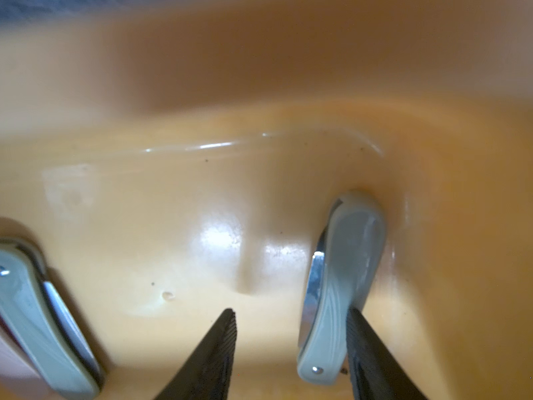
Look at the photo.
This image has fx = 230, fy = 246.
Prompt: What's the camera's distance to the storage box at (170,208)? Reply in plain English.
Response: The camera is separated from the storage box at (170,208) by 9.0 centimetres.

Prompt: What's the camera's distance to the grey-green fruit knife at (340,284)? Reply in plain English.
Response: The camera is separated from the grey-green fruit knife at (340,284) by 8.7 centimetres.

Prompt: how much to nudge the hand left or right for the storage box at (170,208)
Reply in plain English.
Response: The side offset from the fingertips to the storage box at (170,208) works out to 4.7 centimetres to the left.

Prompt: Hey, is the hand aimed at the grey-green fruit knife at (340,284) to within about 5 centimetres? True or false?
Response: true

